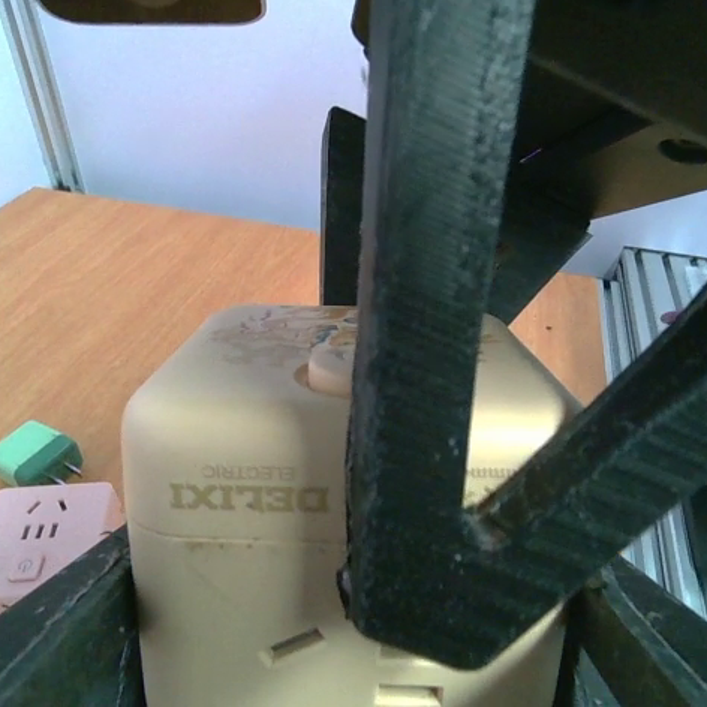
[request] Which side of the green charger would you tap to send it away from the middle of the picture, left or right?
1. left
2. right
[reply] 2
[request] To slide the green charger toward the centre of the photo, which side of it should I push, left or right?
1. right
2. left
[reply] 2
